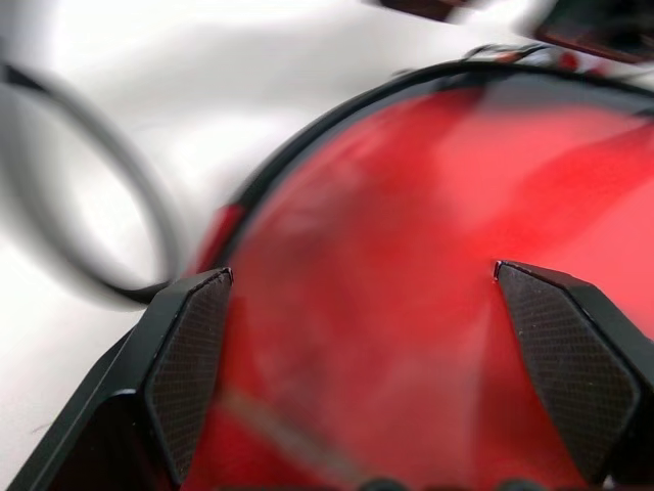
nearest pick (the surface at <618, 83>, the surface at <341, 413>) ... The surface at <341, 413>
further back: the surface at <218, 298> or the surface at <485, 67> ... The surface at <485, 67>
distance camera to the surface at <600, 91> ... 13.8cm
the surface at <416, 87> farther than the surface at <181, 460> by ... 7.5cm
